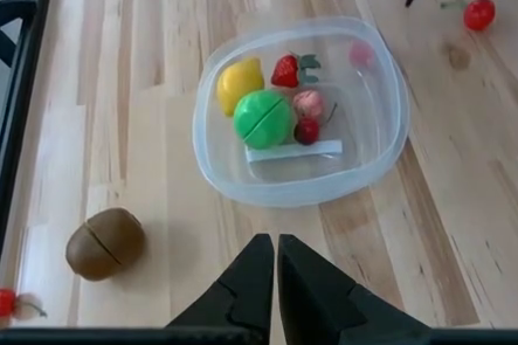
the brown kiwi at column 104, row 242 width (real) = 0.064 m.
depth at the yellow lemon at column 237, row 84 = 0.343 m.
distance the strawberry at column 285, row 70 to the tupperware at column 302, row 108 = 0.044 m.
